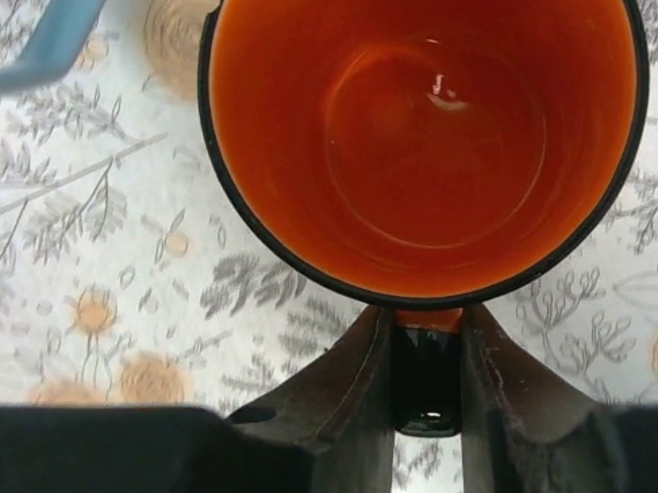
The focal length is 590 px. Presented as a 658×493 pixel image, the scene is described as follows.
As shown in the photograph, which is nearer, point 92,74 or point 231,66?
point 231,66

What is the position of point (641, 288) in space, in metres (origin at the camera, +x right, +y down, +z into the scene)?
(0.115, 0.016, 0.200)

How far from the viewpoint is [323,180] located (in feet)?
0.58

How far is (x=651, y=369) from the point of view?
0.678ft

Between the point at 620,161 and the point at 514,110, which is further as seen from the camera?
the point at 514,110

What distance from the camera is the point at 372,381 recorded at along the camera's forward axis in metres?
0.09

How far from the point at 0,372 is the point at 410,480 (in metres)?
0.25

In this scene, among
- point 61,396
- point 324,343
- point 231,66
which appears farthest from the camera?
point 61,396

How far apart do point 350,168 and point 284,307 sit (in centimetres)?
6.8

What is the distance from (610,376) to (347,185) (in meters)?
0.12

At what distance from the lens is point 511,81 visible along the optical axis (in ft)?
0.59

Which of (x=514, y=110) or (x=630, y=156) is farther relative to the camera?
(x=514, y=110)

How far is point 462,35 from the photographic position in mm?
178

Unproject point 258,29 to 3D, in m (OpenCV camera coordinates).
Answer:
(-0.015, -0.048, 0.131)

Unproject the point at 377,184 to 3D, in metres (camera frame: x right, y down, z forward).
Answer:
(0.017, -0.021, 0.195)

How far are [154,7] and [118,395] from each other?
0.15m

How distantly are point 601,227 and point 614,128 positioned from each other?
0.10 metres

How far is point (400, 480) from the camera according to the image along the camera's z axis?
0.175 feet

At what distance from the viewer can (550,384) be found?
84mm

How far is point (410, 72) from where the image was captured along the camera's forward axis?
18.9 cm

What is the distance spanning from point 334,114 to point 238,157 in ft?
0.24

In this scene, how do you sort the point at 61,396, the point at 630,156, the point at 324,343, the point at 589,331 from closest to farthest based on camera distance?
the point at 630,156 < the point at 589,331 < the point at 324,343 < the point at 61,396

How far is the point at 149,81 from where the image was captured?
8.83 inches
